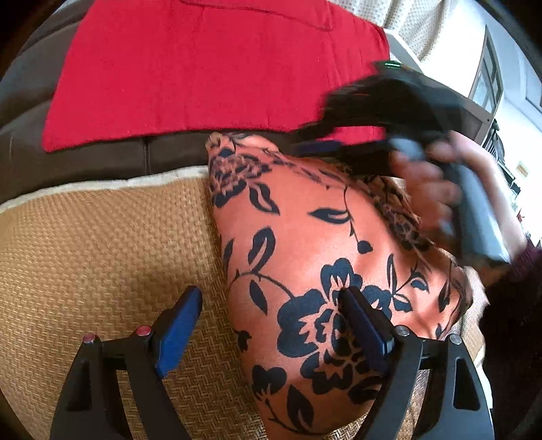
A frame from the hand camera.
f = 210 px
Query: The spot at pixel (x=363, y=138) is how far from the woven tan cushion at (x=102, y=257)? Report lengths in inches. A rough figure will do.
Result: 23
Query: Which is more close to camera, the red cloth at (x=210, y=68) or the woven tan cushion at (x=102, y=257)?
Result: woven tan cushion
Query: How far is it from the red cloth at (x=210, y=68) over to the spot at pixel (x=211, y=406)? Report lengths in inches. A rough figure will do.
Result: 19
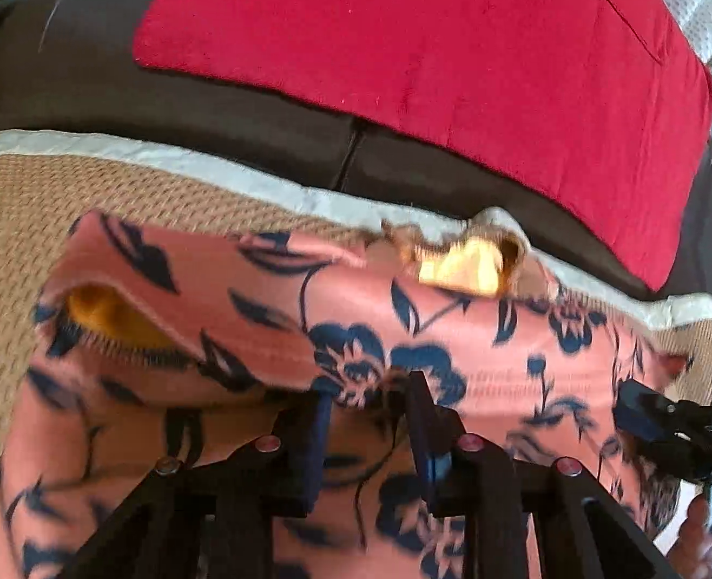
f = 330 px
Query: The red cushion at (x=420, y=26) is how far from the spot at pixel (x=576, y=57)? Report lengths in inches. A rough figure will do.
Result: 9
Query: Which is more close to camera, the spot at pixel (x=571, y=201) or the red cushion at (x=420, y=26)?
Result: red cushion at (x=420, y=26)
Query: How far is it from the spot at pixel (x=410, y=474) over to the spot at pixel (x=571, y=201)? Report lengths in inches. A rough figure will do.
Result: 17
